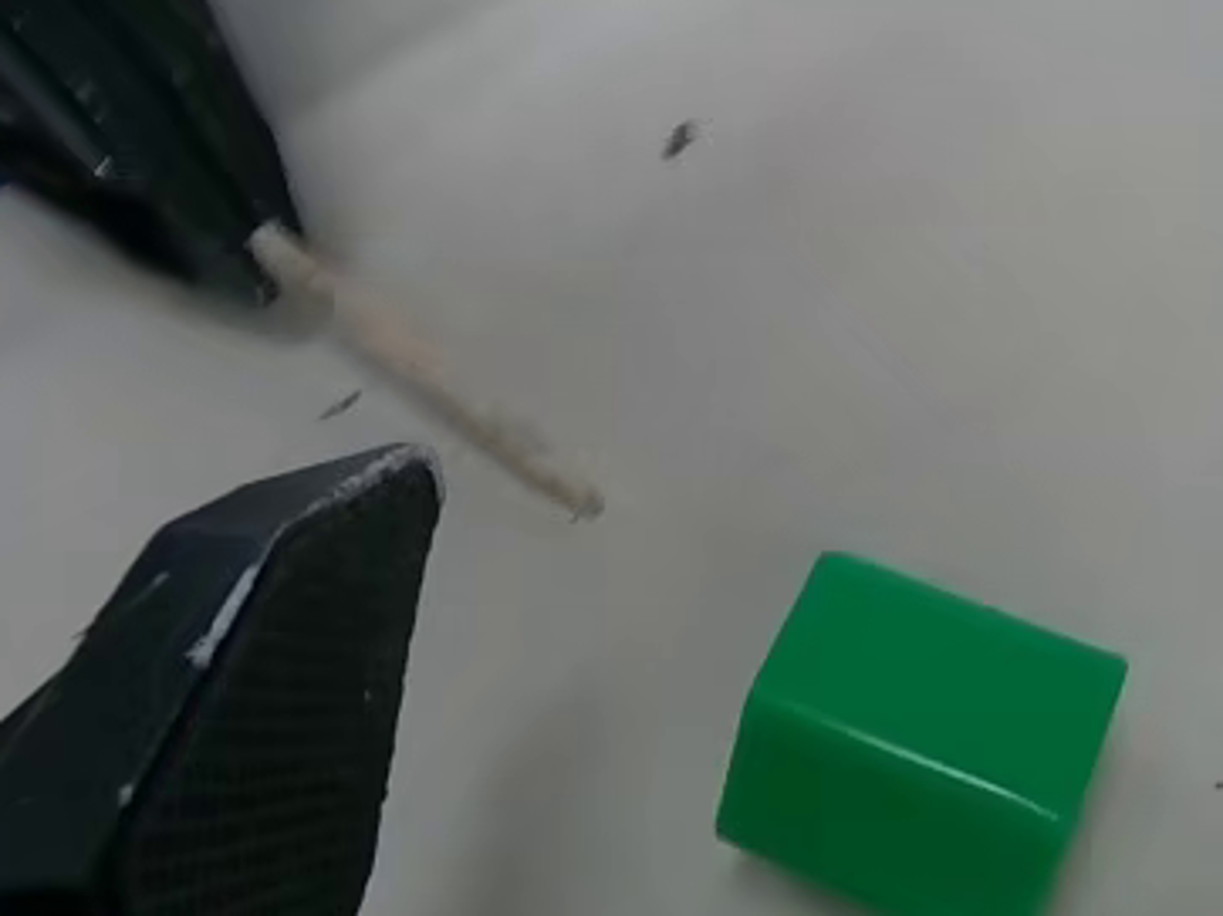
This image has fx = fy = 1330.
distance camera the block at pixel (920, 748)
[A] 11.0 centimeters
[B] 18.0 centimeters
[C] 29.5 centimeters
[A] 11.0 centimeters

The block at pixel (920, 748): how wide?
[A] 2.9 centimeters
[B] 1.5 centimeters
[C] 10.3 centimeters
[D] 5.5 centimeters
[A] 2.9 centimeters

